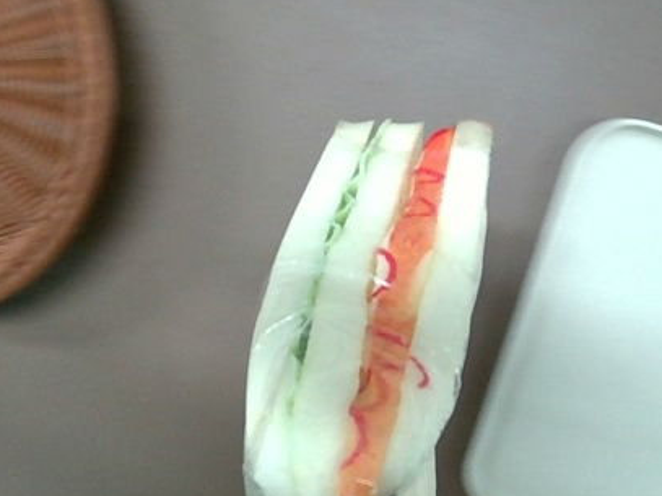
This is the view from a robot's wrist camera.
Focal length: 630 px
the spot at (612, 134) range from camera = 0.360 m
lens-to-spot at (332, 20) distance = 0.387 m
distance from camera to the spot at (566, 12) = 0.359 m
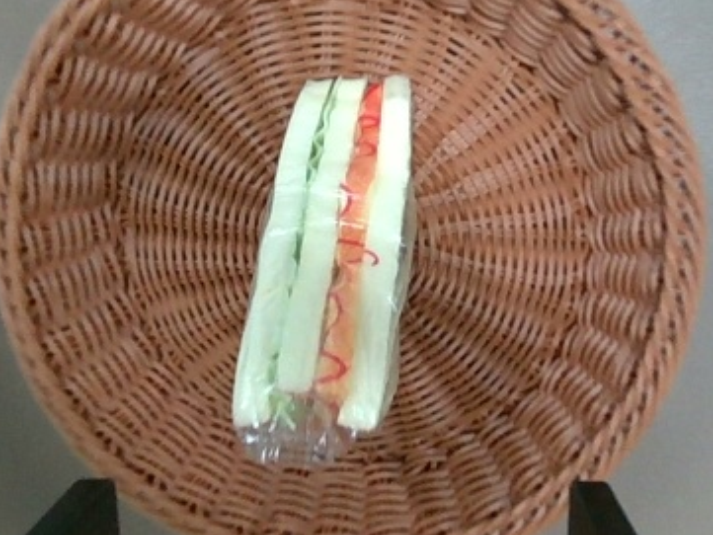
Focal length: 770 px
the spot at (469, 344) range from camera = 0.352 m
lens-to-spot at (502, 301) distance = 0.345 m
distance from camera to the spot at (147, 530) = 0.414 m
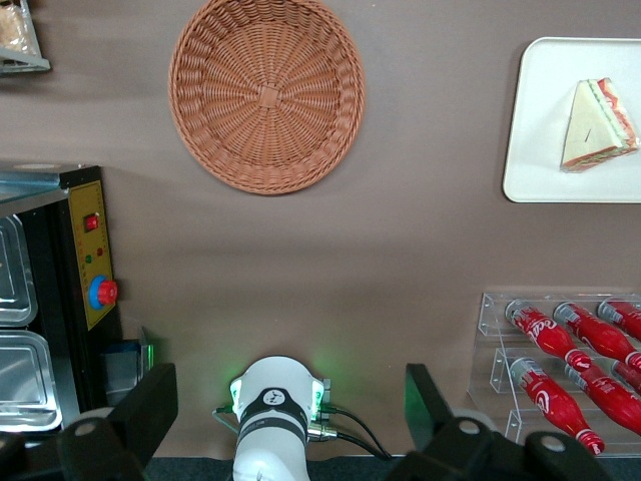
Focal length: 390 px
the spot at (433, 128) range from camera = 0.654 m
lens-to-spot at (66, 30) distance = 0.590 m
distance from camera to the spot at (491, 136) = 0.662 m
